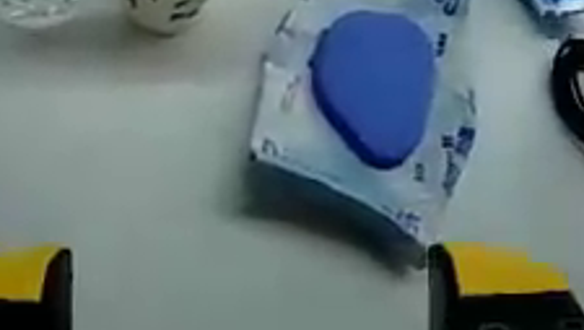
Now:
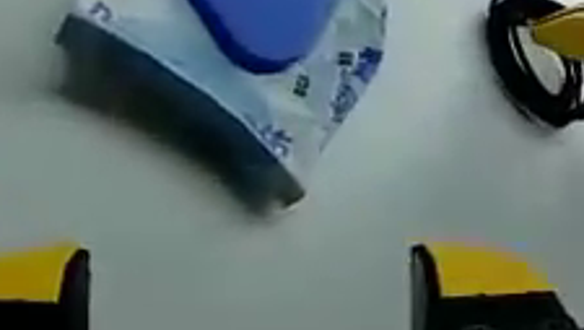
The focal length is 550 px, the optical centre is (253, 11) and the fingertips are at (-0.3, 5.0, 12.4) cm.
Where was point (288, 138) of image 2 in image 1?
[416, 217]
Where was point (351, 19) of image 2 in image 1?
[446, 105]
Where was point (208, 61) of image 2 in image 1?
[350, 167]
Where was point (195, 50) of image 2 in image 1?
[339, 160]
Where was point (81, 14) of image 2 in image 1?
[258, 155]
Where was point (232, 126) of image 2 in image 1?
[377, 218]
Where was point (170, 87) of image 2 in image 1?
[332, 199]
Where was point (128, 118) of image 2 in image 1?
[304, 226]
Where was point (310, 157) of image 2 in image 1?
[434, 229]
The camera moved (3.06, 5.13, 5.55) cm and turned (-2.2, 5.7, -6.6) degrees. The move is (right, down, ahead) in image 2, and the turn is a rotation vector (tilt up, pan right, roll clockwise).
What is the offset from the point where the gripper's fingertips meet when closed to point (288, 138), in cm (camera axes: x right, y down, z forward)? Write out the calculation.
In image 1: (416, 217)
Lens distortion: too large to triangulate
Depth by eye ≈ 20.2 cm
Right of the camera = (x − centre x) × depth / focal length = (288 − 253) × 20.2 / 550 = 1.3 cm
Down from the camera = (y − centre y) × depth / focal length = (138 − 11) × 20.2 / 550 = 4.7 cm
From the fingertips = (right, down, depth) − fingertips = (1.3, 4.7, 20.2) − (-0.3, 5.0, 12.4) = (1.6, -0.3, 7.8) cm
Between the fingers? no
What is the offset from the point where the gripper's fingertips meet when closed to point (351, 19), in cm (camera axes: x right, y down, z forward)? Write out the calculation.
In image 1: (446, 105)
Lens distortion: too large to triangulate
Depth by eye ≈ 26.9 cm
Right of the camera = (x − centre x) × depth / focal length = (351 − 253) × 26.9 / 550 = 4.8 cm
Down from the camera = (y − centre y) × depth / focal length = (19 − 11) × 26.9 / 550 = 0.4 cm
From the fingertips = (right, down, depth) − fingertips = (4.8, 0.4, 26.9) − (-0.3, 5.0, 12.4) = (5.1, -4.6, 14.5) cm
Between the fingers? no
